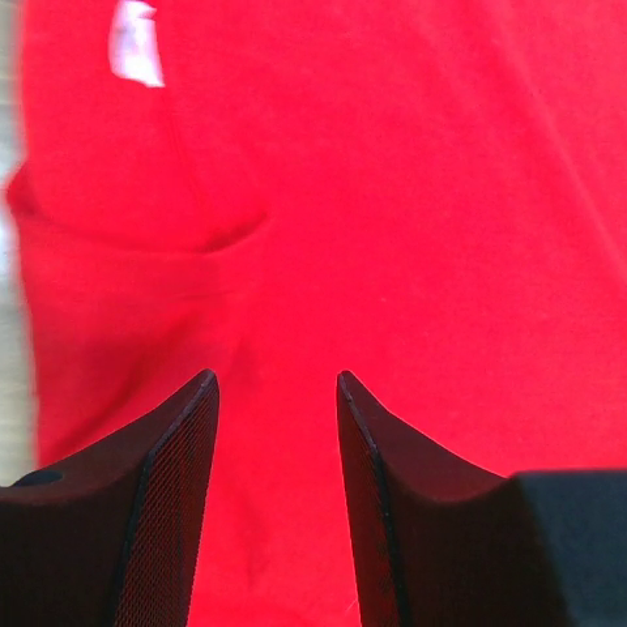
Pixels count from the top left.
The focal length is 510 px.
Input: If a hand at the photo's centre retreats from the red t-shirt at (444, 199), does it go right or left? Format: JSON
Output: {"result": "left"}
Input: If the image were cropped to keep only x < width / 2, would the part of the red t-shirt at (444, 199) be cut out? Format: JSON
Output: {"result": "yes"}
